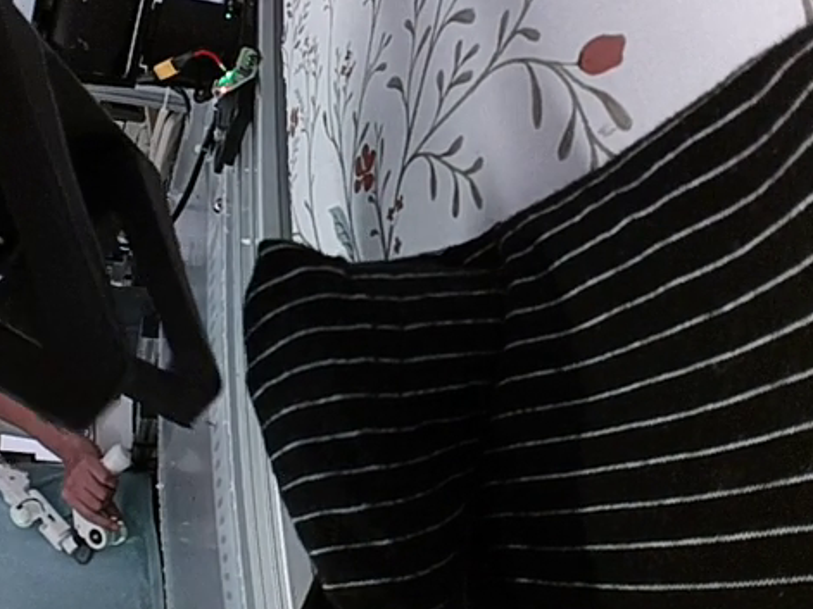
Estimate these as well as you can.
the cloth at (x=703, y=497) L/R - Right
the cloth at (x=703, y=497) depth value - 6.1 cm
